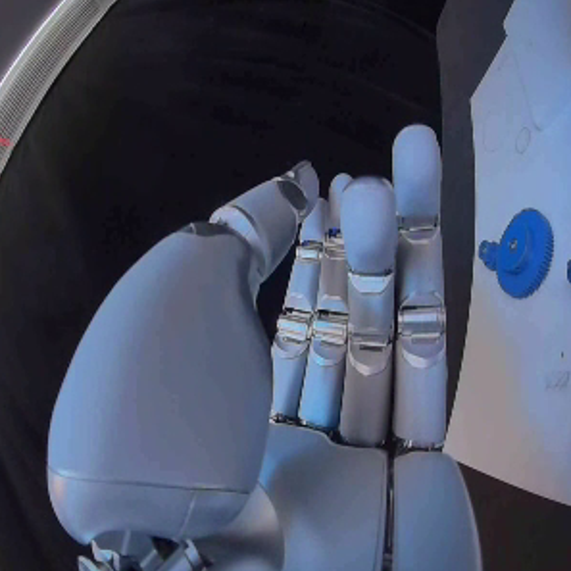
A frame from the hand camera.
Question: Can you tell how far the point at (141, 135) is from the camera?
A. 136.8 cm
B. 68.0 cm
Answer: B.

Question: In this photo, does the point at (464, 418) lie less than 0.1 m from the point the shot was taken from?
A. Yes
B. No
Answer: B.

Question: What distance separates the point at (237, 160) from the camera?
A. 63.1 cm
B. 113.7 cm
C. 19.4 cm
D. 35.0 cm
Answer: A.

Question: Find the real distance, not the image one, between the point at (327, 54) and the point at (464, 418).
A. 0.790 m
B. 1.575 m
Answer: A.

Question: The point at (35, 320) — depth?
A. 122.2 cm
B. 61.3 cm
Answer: B.

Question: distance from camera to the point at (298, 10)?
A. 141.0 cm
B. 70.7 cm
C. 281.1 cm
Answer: B.

